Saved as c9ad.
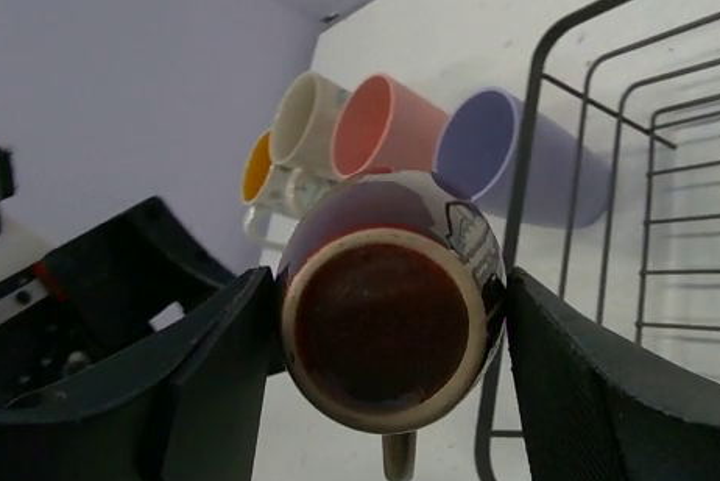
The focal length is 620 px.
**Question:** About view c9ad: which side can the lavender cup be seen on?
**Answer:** right

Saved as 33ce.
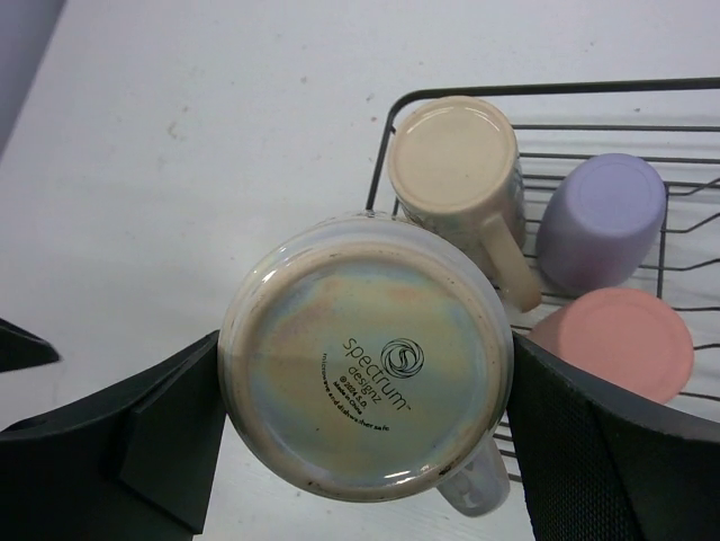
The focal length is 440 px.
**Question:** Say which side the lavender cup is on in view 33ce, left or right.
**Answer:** right

